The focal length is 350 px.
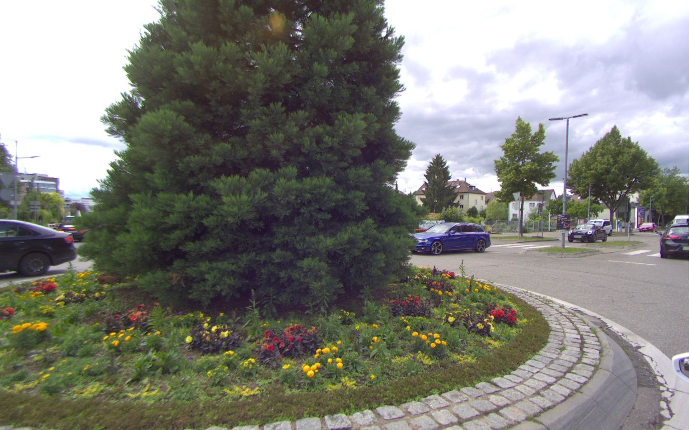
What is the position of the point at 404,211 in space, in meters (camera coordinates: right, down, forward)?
(0.95, -0.09, 5.84)

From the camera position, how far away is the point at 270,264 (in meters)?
4.55

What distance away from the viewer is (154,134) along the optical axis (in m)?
4.42

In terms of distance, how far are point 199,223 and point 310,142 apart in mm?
1750

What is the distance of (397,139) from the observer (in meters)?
6.04

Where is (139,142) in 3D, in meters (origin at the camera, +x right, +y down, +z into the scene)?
(-2.63, -0.91, 4.45)

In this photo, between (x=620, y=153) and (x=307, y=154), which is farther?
(x=620, y=153)

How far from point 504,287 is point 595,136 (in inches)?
1939

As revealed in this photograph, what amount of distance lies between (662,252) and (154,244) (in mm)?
19007

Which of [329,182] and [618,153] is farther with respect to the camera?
[618,153]

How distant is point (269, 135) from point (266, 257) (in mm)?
1514

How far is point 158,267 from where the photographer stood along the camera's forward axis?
5.24 m

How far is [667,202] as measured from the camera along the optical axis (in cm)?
7546

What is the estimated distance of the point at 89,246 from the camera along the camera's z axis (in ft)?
16.3

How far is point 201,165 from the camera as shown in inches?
183

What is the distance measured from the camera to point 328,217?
526 cm

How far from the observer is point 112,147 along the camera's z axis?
5.11 m

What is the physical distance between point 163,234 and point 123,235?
0.44 metres

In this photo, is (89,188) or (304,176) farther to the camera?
(89,188)

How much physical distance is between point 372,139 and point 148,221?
3646 mm

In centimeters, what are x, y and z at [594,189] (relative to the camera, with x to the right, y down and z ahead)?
(3214, -350, 4590)

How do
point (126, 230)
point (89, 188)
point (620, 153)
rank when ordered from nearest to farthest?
1. point (126, 230)
2. point (89, 188)
3. point (620, 153)

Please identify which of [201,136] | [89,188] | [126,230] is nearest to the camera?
[126,230]
